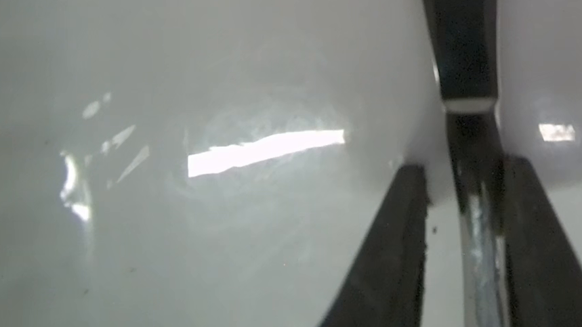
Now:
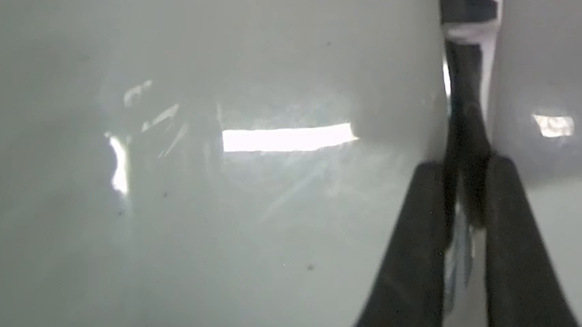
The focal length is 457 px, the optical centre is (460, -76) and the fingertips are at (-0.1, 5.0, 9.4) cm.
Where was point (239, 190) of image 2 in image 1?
[207, 212]
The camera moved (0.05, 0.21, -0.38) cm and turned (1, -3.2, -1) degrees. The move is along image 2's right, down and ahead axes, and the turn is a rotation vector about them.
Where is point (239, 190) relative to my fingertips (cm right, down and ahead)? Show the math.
Match in image 1: (207, 212)
Lens distortion: small
With the camera's turn undone = (207, 212) rotated by (-1, 3.2, 1) degrees = (232, 210)
Shift in y = 210 − 190 = 20 px
Pixels from centre = 210 − (-76) = 286 px
Depth = (focal length × move down − pixels from centre × move ahead) / shift = (457 × 0.21 − 286 × (-0.38)) / 20 = (95.97 − (-108.68)) / 20 = 204.65 / 20 = 10.2 cm
Right of the camera ≈ -4.9 cm
Down from the camera ≈ 5.6 cm
From the fingertips = (right, down, depth) − fingertips = (-4.9, 5.6, 10.2) − (-0.1, 5.0, 9.4) = (-4.8, 0.6, 0.8) cm
Between the fingers? maybe
